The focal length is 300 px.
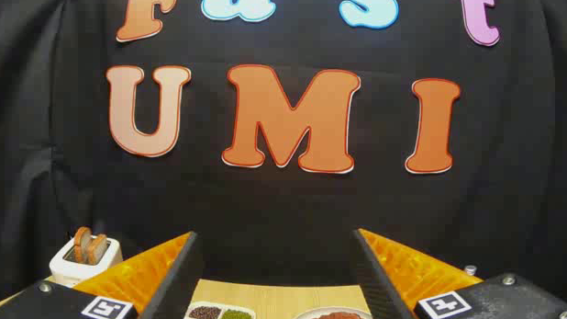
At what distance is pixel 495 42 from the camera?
0.733 meters

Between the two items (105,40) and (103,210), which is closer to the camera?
(105,40)

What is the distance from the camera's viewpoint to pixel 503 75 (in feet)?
2.449

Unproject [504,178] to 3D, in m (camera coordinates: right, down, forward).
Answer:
(0.720, 0.109, 0.796)

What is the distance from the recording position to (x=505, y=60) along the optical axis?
73.7 cm

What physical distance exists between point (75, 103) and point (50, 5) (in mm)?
525

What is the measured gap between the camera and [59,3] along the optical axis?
2.752 ft

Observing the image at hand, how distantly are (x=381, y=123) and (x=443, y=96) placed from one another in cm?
21.7

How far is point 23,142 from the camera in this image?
2.703 feet

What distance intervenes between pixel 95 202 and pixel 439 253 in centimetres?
122.3

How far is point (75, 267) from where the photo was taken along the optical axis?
0.470 m

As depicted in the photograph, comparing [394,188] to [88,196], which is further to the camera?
[88,196]

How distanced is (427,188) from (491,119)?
1.061 feet

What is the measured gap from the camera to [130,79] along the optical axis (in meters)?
0.866

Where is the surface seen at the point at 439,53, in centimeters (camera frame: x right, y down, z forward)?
(47.4, -34.0, 75.9)

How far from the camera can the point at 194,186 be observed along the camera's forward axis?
89.3 cm

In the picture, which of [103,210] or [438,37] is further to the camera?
[103,210]
